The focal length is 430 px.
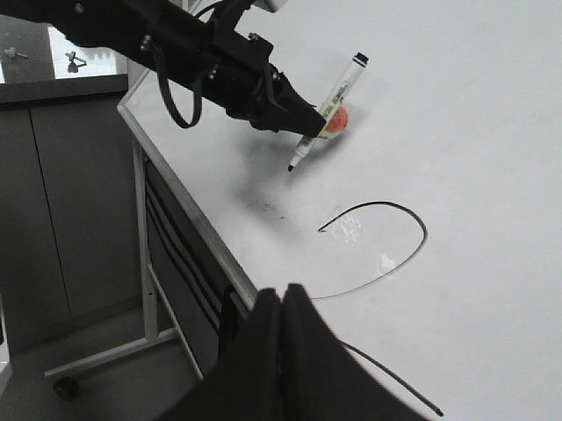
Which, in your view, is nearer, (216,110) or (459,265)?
(459,265)

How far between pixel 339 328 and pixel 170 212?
463 millimetres

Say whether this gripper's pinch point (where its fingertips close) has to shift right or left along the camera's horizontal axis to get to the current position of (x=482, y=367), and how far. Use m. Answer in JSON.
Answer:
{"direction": "right", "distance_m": 0.141}

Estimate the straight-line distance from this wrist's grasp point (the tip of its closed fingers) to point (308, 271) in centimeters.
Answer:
32.0

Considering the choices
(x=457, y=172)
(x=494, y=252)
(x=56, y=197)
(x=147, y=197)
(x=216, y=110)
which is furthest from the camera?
(x=56, y=197)

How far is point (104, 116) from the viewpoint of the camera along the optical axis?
3.135 ft

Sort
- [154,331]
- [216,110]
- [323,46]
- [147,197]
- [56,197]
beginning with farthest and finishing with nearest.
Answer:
[154,331] > [56,197] > [147,197] > [216,110] > [323,46]

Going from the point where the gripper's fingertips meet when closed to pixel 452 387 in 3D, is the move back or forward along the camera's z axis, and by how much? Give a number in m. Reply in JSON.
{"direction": "forward", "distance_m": 0.202}

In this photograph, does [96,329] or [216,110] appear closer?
[216,110]

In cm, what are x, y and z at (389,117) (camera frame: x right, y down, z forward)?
(10.6, -8.4, 43.5)

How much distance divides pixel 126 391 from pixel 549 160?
1.231 metres

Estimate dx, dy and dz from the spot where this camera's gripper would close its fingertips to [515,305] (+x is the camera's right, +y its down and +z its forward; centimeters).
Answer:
(16.5, 4.3, 19.5)

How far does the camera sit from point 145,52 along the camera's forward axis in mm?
336

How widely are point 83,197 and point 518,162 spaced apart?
0.970m

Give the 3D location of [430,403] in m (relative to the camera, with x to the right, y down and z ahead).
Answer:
(0.109, 0.151, 0.325)

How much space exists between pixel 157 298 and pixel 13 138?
0.549 m

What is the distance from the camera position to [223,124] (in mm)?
607

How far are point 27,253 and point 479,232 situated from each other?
41.84 inches

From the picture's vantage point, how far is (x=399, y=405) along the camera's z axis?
0.210 feet

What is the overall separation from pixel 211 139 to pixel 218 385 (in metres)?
0.564

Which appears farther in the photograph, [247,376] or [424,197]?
[424,197]

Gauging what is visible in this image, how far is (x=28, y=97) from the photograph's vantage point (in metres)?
0.850

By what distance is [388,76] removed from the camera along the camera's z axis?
0.452 m

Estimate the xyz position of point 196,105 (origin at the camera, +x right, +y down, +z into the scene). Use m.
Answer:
(-0.076, -0.082, 0.369)

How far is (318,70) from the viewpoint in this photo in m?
0.520

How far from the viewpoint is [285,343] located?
9.0 centimetres

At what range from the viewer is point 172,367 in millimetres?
1267
